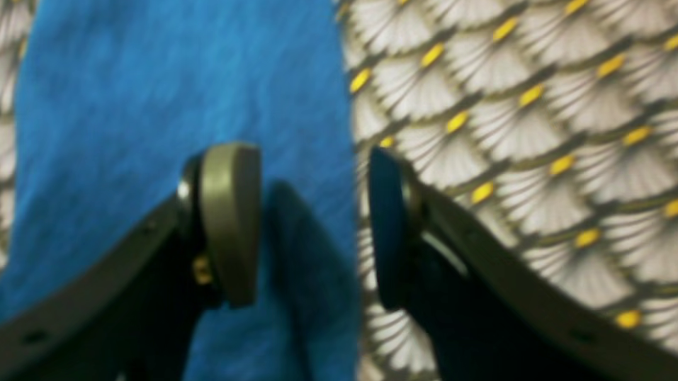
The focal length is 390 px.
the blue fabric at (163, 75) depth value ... 0.141 m.
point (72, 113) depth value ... 0.134 m.
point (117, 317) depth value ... 0.060 m.
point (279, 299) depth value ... 0.129 m.
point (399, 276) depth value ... 0.090 m.
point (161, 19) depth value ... 0.145 m.
